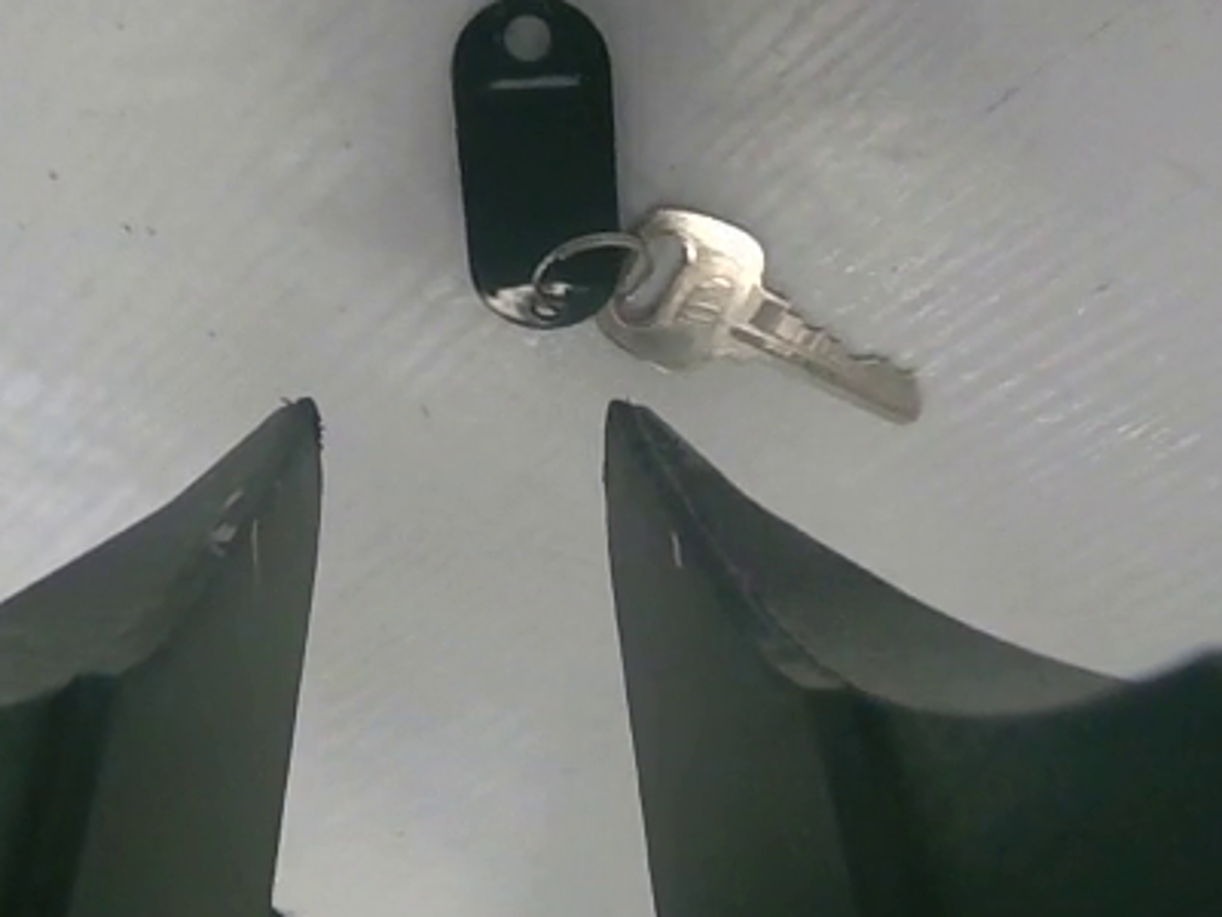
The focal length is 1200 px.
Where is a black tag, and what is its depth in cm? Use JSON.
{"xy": [533, 59], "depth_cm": 16.1}
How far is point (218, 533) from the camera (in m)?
0.100
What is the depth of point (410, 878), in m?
0.230
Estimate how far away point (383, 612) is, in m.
0.204
